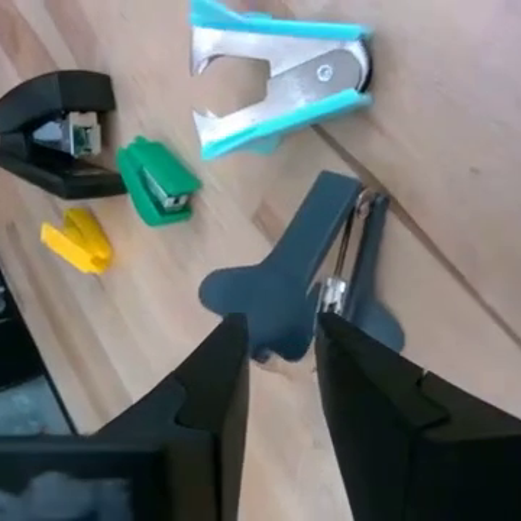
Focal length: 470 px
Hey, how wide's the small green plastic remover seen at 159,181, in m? 0.027m.
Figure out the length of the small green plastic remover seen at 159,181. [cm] 4.1cm.
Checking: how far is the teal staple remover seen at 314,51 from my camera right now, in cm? 12.0cm.
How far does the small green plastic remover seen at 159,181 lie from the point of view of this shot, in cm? 18.8cm.
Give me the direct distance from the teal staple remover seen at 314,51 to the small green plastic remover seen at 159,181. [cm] 8.8cm.
